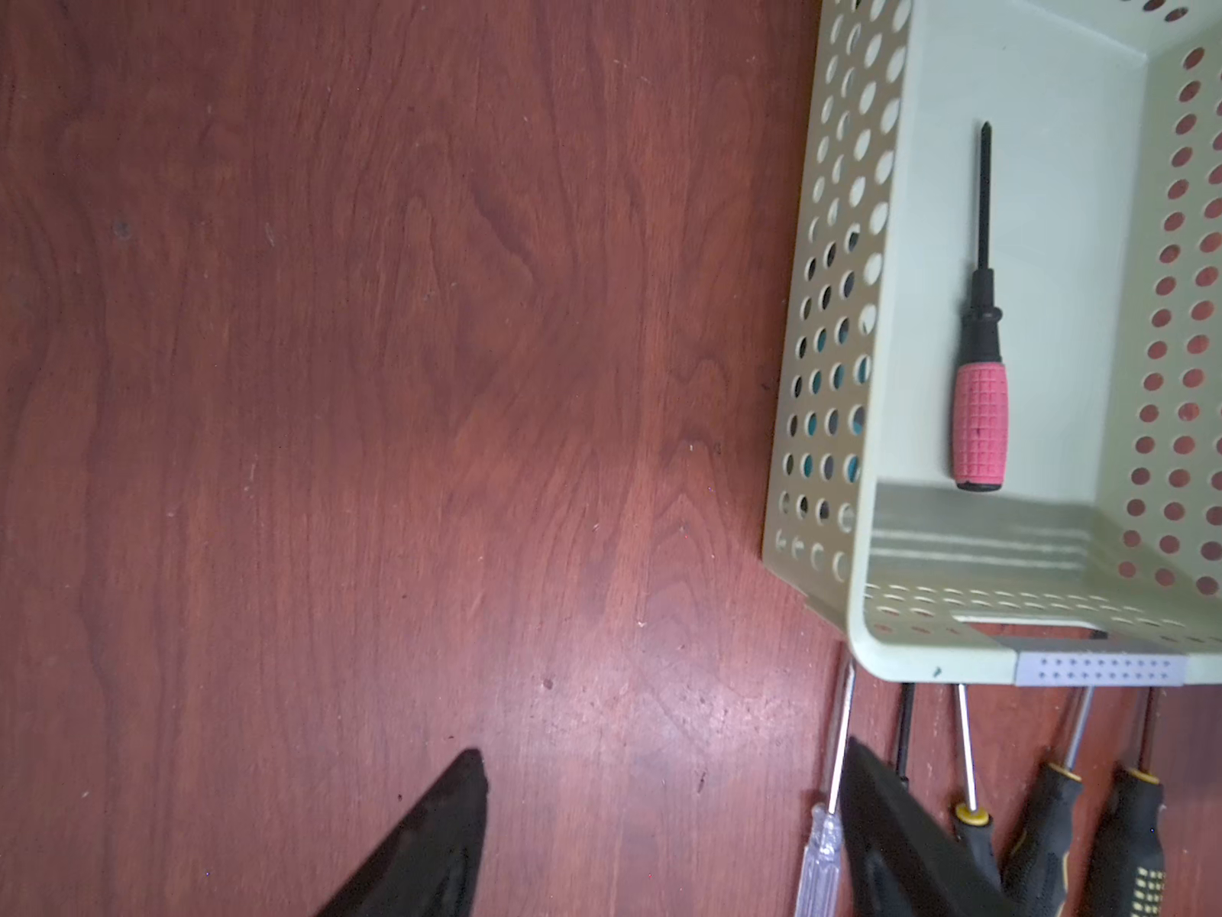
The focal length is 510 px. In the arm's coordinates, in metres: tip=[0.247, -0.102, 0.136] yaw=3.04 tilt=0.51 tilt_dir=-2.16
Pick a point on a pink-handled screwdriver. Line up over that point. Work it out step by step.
Pink-handled screwdriver: pixel (981, 393)
Spot straight below the gripper: (596, 587)
Error right in the image: about 0.173 m
Error up in the image: about 0.078 m
Image right, in the arm's axes = (cos(yaw), sin(yaw)) = (cos(3.04), sin(3.04)) = (-0.995, 0.101)
Image up, in the arm's axes = (-sin(yaw), cos(yaw)) = (-0.101, -0.995)
Move = error right * image right + error up * image up = 0.173 * (-0.995, 0.101) + 0.078 * (-0.101, -0.995) = (-0.180, -0.060) m
Goal = tip + move = (0.247, -0.102) + (-0.180, -0.060) = (0.067, -0.162) m
Distance to move = sqrt((-0.180)^2 + (-0.060)^2) = 0.190 m
Lined up already (within 0.02 m)? 0.190 >= 0.02, so no
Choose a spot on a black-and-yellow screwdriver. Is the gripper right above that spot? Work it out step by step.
Black-and-yellow screwdriver: pixel (1124, 873)
Spot straight below the gripper: (596, 587)
Error right in the image: about 0.279 m
Error up in the image: about -0.159 m
Image right, in the arm's axes = (cos(yaw), sin(yaw)) = (cos(3.04), sin(3.04)) = (-0.995, 0.101)
Image up, in the arm's axes = (-sin(yaw), cos(yaw)) = (-0.101, -0.995)
Move = error right * image right + error up * image up = 0.279 * (-0.995, 0.101) + (-0.159) * (-0.101, -0.995) = (-0.262, 0.186) m
Goal = tip + move = (0.247, -0.102) + (-0.262, 0.186) = (-0.015, 0.084) m
Distance to move = sqrt((-0.262)^2 + 0.186^2) = 0.321 m
Lined up (within 0.02 m)? 0.321 >= 0.02, so no
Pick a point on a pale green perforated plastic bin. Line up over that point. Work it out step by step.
Pale green perforated plastic bin: pixel (1185, 122)
Spot straight below the gripper: (596, 587)
Error right in the image: about 0.286 m
Error up in the image: about 0.204 m
Image right, in the arm's axes = (cos(yaw), sin(yaw)) = (cos(3.04), sin(3.04)) = (-0.995, 0.101)
Image up, in the arm's axes = (-sin(yaw), cos(yaw)) = (-0.101, -0.995)
Move = error right * image right + error up * image up = 0.286 * (-0.995, 0.101) + 0.204 * (-0.101, -0.995) = (-0.305, -0.174) m
Goal = tip + move = (0.247, -0.102) + (-0.305, -0.174) = (-0.058, -0.276) m
Distance to move = sqrt((-0.305)^2 + (-0.174)^2) = 0.351 m
Lined up already (within 0.02 m)? 0.351 >= 0.02, so no
